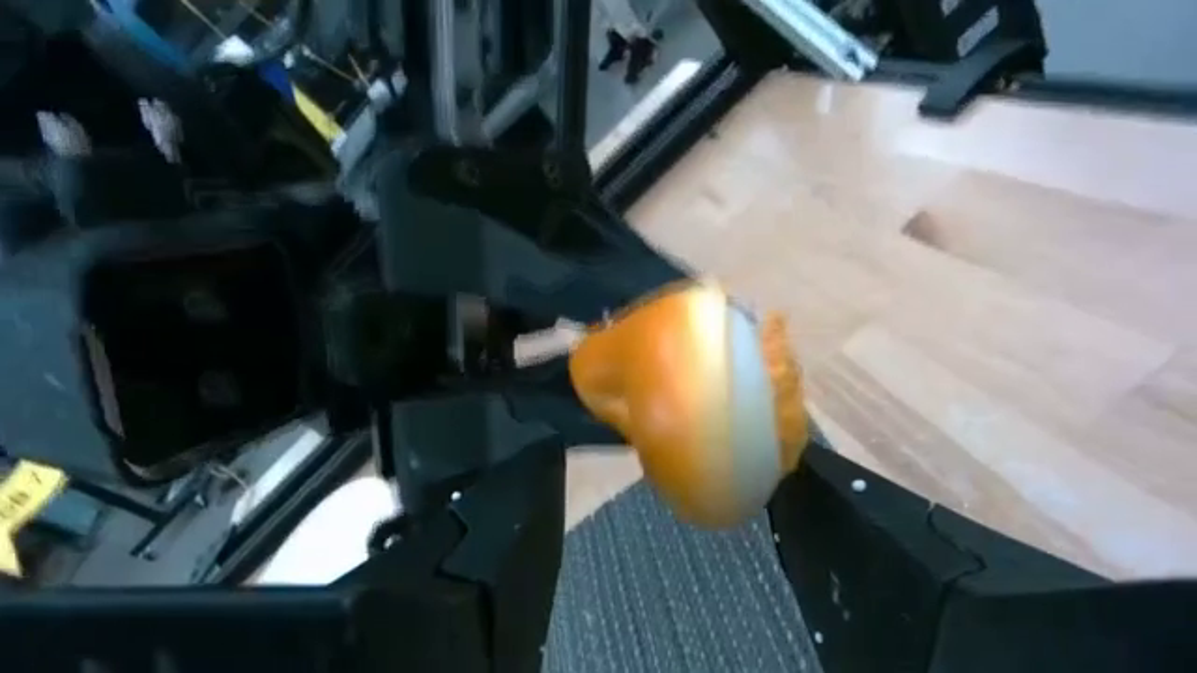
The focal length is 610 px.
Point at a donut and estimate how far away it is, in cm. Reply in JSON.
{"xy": [692, 421], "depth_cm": 7.8}
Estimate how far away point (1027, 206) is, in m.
0.267
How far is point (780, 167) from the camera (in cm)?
41.6
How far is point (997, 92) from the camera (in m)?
0.322
